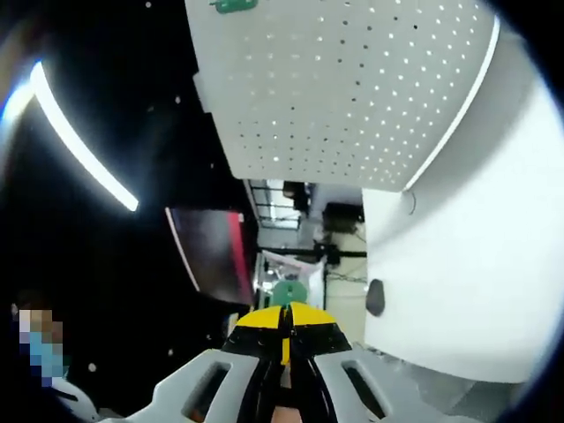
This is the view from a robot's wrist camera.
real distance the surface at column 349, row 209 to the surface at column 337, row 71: 2.561 m
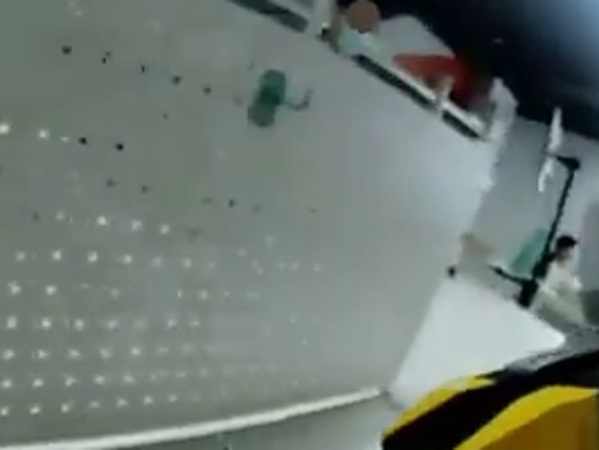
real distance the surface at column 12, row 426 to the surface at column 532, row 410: 0.351 m
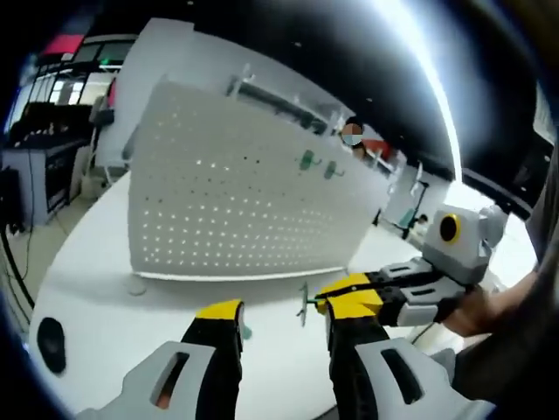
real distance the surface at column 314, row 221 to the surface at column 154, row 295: 0.412 m
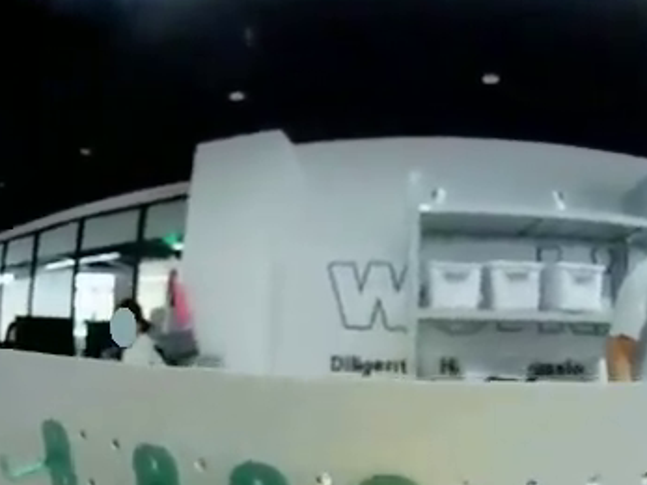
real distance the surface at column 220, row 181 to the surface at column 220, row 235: 0.446 m
